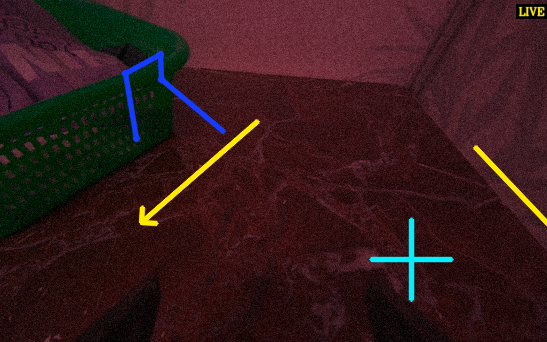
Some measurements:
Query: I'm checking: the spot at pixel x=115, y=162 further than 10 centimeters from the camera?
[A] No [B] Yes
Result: B
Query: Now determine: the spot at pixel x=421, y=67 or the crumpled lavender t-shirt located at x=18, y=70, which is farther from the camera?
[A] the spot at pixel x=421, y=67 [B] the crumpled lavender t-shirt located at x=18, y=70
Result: A
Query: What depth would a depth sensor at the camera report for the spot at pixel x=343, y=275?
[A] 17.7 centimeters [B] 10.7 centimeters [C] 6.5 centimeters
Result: A
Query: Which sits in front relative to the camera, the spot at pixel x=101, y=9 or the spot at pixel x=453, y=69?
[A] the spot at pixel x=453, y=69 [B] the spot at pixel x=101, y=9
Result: B
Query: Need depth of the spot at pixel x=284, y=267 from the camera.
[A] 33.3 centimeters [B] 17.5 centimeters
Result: B
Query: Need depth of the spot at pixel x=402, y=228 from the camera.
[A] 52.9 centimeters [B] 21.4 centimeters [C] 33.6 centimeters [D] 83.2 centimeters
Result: B
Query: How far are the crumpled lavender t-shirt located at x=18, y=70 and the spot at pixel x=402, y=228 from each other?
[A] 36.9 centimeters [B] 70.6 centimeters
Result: A
